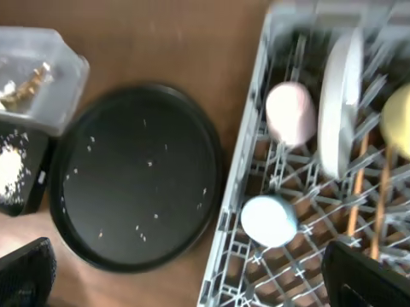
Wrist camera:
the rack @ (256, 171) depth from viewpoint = 46.4 centimetres
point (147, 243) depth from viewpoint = 48.7 centimetres
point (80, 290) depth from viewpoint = 49.6 centimetres
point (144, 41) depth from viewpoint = 60.6 centimetres
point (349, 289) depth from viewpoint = 8.4 centimetres
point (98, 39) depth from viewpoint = 63.9 centimetres
